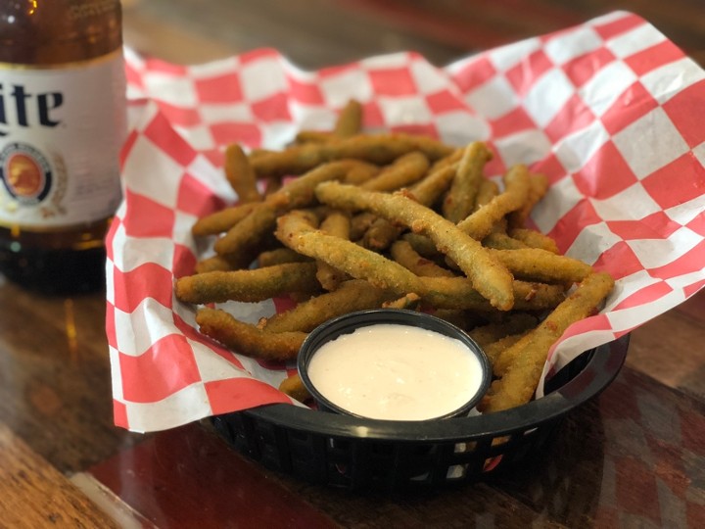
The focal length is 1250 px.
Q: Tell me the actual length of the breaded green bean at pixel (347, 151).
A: 0.094 meters
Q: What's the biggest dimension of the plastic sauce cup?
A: 0.070 meters
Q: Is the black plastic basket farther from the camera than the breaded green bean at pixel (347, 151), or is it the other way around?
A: the breaded green bean
